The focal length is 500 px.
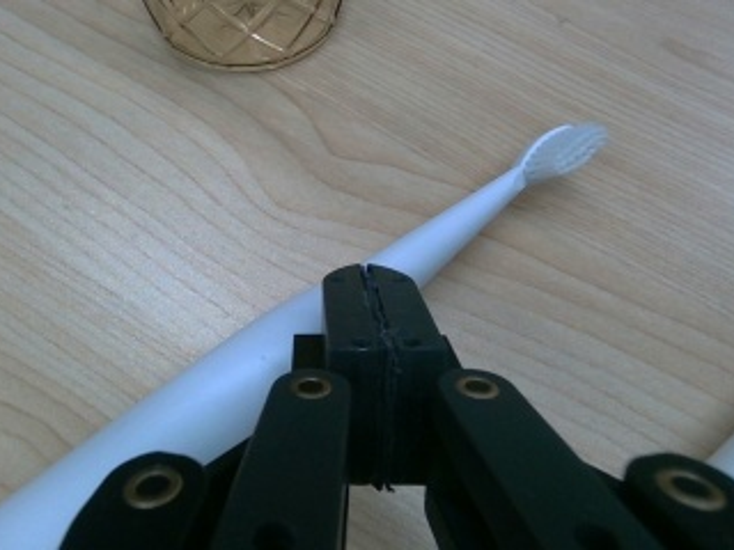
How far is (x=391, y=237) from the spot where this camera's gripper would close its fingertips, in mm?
38

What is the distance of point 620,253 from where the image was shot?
0.150 metres

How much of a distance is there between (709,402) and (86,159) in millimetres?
187

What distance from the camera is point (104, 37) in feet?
0.547

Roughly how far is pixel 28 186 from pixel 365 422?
13.0cm

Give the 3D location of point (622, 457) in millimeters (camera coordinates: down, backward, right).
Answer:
(45, -127, 62)

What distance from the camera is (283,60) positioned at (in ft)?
0.542

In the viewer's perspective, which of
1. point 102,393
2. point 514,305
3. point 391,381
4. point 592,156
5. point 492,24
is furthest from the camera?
point 492,24

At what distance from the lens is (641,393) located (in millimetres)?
134

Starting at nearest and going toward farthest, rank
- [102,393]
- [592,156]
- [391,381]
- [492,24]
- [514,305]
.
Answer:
[391,381], [102,393], [514,305], [592,156], [492,24]

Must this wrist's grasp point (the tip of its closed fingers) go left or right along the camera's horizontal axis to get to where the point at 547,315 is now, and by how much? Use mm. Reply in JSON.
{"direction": "right", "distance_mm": 50}

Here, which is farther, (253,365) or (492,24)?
(492,24)

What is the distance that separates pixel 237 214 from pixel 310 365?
7.5 centimetres

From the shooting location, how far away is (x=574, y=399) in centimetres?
13.1

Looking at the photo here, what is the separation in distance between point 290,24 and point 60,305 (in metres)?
0.109

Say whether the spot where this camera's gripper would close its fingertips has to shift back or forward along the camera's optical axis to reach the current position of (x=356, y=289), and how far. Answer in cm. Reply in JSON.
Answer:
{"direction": "back", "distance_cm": 1.9}

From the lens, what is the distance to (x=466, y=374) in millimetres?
74

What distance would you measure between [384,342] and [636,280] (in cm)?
10.0

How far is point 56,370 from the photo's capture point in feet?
0.397

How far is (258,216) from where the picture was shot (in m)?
0.144

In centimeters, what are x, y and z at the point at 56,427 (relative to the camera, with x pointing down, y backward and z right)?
(3.8, -11.6, -7.6)

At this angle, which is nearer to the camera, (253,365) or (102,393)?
(253,365)

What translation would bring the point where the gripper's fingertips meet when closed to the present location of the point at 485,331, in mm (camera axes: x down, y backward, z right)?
(9, -24, 33)

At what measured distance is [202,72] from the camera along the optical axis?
0.538 feet

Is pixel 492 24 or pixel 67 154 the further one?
pixel 492 24

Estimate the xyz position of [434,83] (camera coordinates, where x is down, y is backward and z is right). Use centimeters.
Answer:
(-6.4, -17.0, 2.2)
